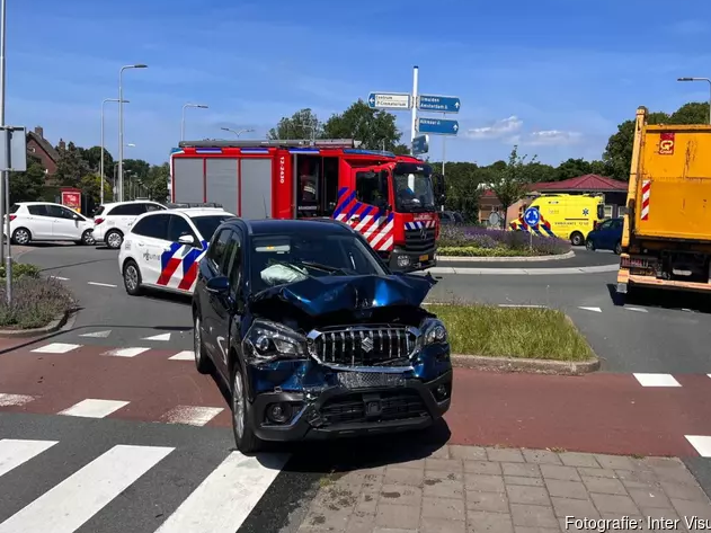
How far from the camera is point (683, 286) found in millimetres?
12550

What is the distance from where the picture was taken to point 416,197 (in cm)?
1718

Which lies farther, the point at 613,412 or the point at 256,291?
the point at 613,412

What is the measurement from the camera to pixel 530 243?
76.8 feet

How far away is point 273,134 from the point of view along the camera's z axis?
219 feet

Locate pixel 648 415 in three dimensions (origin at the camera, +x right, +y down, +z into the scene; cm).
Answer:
(281, 143, 651)

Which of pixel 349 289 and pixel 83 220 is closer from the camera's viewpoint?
pixel 349 289

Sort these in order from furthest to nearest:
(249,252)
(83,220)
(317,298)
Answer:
(83,220), (249,252), (317,298)

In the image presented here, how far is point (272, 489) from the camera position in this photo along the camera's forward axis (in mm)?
4697

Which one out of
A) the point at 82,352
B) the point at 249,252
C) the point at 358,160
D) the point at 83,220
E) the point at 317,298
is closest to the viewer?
the point at 317,298

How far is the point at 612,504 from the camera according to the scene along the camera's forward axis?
4.48 m

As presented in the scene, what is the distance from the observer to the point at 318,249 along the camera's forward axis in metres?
6.19

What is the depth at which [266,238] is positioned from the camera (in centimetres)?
609

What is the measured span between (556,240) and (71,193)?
31562 mm

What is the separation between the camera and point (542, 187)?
56275mm

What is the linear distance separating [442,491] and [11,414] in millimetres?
4177

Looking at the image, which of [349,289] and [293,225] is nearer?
[349,289]

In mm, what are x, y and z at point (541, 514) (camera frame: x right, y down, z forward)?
(1181, 1574, 4320)

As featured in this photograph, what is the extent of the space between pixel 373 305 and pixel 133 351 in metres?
5.28

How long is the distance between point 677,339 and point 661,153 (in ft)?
13.4

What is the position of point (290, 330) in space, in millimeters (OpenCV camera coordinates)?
(-454, 446, 4781)

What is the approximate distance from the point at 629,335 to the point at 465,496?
6.71 m

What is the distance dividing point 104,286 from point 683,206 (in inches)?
468
